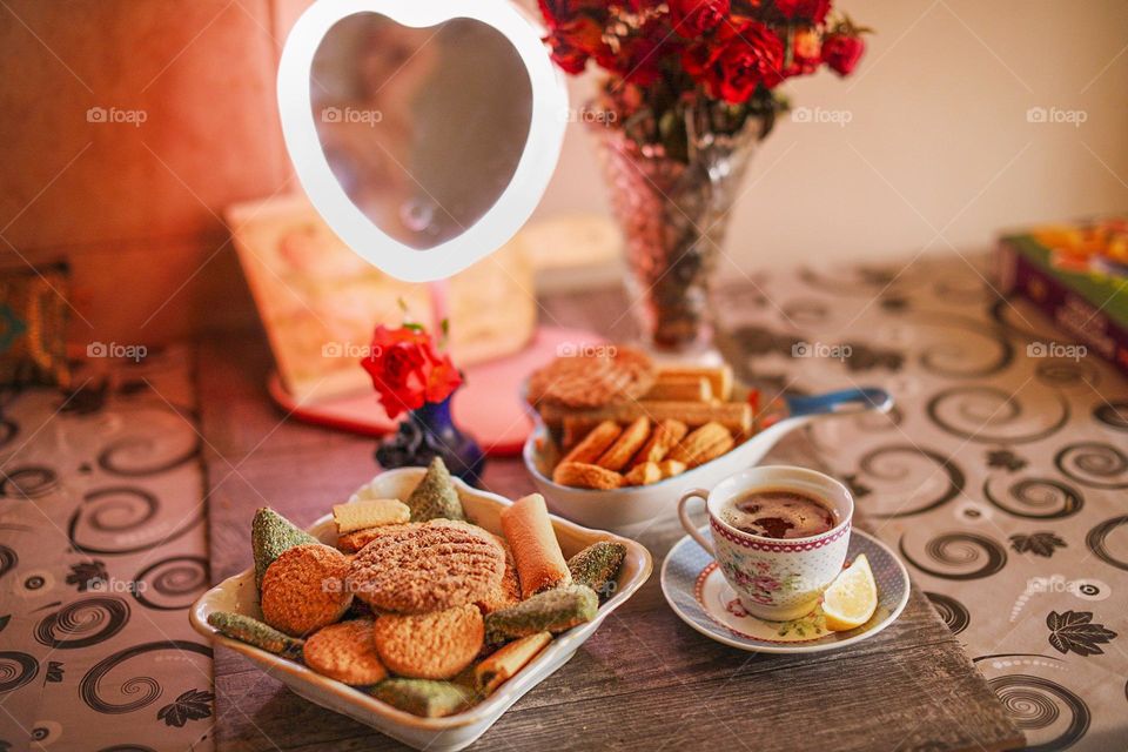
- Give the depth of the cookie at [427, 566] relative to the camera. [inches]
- 36 in
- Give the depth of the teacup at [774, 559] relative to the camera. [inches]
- 36 in
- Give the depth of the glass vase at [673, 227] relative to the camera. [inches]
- 47 in
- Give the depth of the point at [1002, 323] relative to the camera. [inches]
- 52 in
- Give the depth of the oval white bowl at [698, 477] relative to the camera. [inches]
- 41 in
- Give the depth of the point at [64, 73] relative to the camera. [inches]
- 48 in
